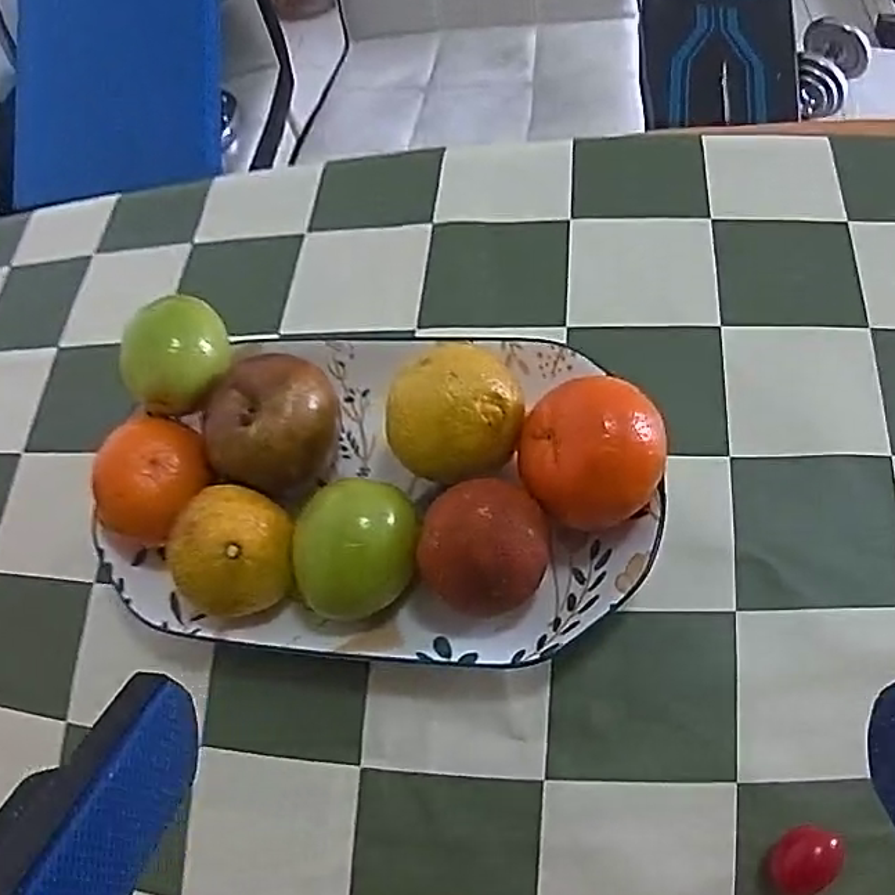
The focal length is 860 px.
1. Is it left or right that the floral oval plate @ (x=592, y=574) needs to move in order to be horizontally centred in the image?
left
2. Is the orange @ (x=592, y=443) broader than 3 centimeters?
yep
